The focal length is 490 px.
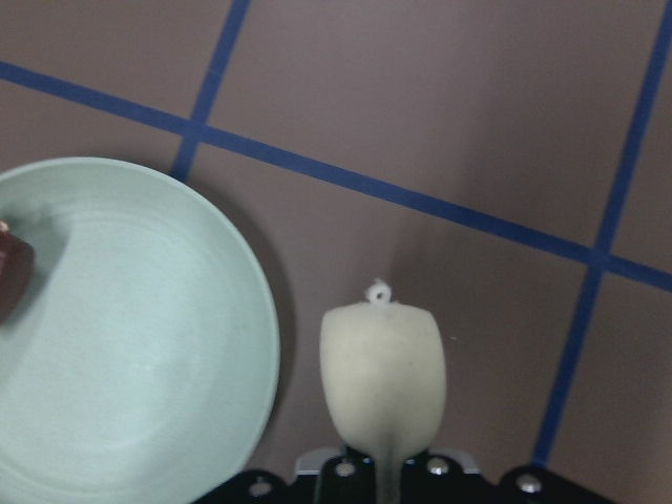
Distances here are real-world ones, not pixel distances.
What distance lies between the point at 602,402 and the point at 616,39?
0.209 meters

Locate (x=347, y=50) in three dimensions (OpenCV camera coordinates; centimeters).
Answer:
(0.4, -11.4, 27.7)

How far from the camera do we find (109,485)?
0.841 feet

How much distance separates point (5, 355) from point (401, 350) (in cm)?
23.0

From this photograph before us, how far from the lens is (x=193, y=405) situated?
0.261m

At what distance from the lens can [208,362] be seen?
0.263 metres

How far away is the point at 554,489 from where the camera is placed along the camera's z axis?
0.102 meters

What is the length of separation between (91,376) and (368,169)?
0.616 feet

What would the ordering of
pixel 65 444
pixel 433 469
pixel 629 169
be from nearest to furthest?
pixel 433 469, pixel 65 444, pixel 629 169

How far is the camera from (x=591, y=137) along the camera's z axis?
0.913 feet

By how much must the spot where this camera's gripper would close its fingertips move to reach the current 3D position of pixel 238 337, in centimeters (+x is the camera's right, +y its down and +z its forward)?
(-6.6, -1.2, 10.0)

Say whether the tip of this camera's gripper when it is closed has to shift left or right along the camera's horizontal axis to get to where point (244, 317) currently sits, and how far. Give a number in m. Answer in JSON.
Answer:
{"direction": "left", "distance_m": 0.063}

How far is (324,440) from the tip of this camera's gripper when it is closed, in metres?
0.116

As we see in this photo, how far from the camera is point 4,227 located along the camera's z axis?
235 millimetres

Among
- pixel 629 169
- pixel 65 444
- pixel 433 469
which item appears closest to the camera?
pixel 433 469

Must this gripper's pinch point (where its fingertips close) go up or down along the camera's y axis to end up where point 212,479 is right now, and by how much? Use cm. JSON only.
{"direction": "down", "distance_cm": 5.7}

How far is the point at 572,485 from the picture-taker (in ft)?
0.343

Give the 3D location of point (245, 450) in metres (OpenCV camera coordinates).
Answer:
(-0.047, 0.100, 0.242)

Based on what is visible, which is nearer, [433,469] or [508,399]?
[433,469]

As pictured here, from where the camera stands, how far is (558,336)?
272 mm

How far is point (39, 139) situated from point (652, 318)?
35.9 centimetres

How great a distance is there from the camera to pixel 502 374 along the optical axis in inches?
10.63

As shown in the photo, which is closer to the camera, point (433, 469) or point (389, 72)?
point (433, 469)

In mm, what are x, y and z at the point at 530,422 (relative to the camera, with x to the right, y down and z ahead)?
(106, 95, 269)

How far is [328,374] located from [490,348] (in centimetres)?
14.8

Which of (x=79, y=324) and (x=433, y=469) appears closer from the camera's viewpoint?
(x=433, y=469)
